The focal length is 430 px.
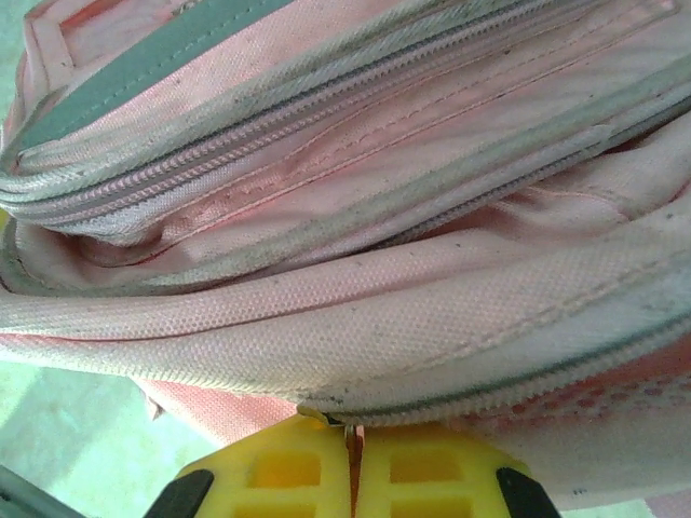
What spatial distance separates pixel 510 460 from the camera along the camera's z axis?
66 millimetres

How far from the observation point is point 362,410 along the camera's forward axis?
6.9cm

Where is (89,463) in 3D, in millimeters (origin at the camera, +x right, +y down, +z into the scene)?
(-191, 149, 312)

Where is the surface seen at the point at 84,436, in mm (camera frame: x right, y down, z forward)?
(-198, 131, 319)

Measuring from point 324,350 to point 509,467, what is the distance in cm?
3.3

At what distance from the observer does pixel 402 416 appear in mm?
69

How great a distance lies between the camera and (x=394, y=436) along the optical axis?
0.073 metres

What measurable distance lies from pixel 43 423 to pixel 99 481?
3.22 inches

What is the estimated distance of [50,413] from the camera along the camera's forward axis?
34.0 cm

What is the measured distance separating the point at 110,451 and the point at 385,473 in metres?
0.318

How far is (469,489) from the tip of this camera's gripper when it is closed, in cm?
3.9

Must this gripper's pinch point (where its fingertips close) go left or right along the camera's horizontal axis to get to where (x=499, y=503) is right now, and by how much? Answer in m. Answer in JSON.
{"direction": "right", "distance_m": 0.020}

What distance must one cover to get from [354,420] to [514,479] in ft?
0.084

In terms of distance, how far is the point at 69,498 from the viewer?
31.3cm

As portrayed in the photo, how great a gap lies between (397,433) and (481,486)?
0.057 feet

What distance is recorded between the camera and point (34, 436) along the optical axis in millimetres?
343

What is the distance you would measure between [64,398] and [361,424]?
1.177ft

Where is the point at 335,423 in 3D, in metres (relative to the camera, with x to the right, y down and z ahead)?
(-0.002, 0.029, 0.076)

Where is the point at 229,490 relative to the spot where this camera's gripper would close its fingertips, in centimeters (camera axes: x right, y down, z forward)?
(-1.7, -0.4, -3.5)

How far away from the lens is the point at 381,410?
0.225ft

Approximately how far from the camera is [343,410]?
7.0 centimetres
